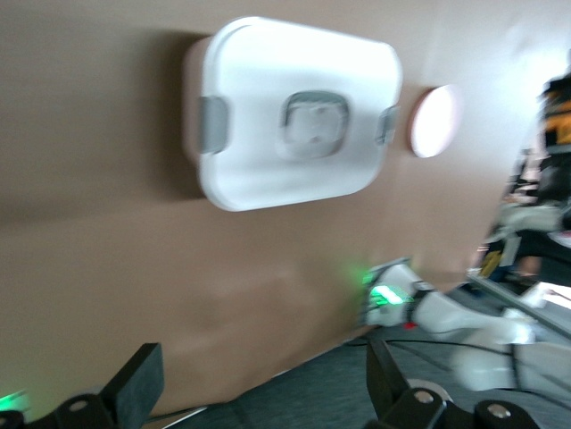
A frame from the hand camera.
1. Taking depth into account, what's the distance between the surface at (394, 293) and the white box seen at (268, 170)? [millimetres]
708 millimetres
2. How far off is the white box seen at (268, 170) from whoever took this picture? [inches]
19.0 inches
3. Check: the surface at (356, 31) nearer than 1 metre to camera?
yep
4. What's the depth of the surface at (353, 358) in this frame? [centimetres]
110.2 centimetres
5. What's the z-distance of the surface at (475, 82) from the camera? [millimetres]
969 millimetres
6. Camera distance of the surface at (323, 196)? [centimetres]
56.9 centimetres
